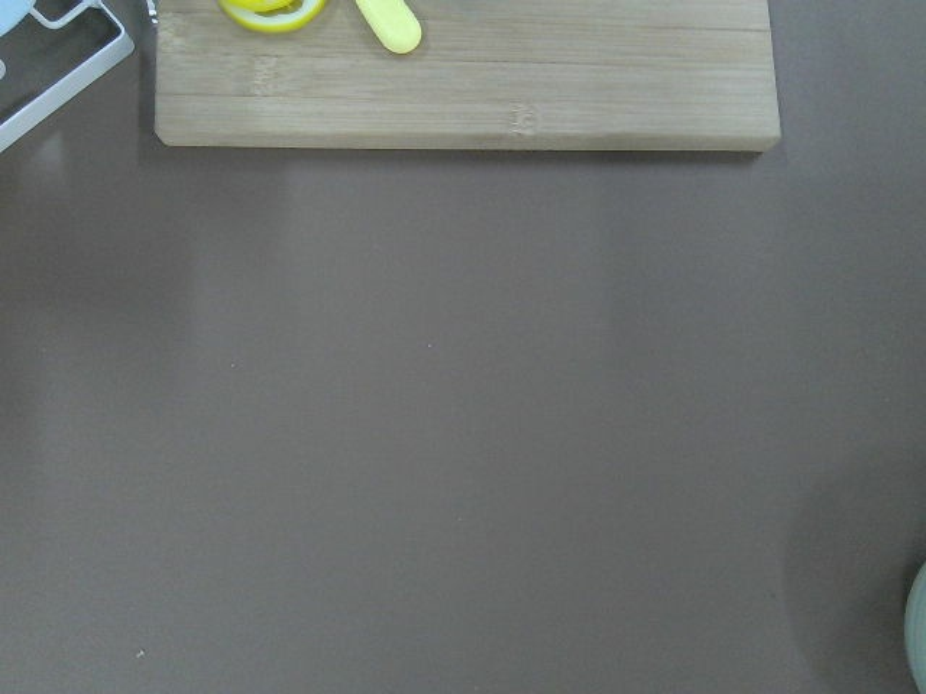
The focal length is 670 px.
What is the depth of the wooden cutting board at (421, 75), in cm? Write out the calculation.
Actual size: about 32.3 cm
Edges: (158, 75), (773, 75)
Apparent size = 773 - 158 = 615 px
Depth = focal length * actual size / apparent size = 670 * 32.3 / 615 = 35.2 cm
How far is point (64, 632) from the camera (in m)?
0.312
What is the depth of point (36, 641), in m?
0.311
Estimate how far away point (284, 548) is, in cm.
32.8
